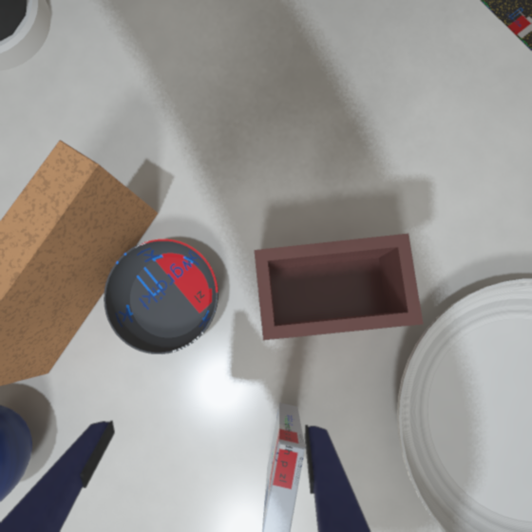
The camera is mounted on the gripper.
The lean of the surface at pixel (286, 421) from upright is 0 deg.
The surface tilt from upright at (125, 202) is 0 deg.
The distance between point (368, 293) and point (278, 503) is 15 cm.
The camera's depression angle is 82 deg.
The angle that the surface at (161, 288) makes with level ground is 0 deg.
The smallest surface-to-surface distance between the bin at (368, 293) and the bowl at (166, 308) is 3 cm.
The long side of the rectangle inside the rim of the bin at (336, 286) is 8 cm.
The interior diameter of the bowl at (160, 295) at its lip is 8 cm.
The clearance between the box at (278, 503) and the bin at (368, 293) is 5 cm.
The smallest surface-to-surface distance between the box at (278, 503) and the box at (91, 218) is 16 cm.
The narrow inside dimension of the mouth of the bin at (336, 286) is 4 cm.
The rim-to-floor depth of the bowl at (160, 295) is 2 cm.
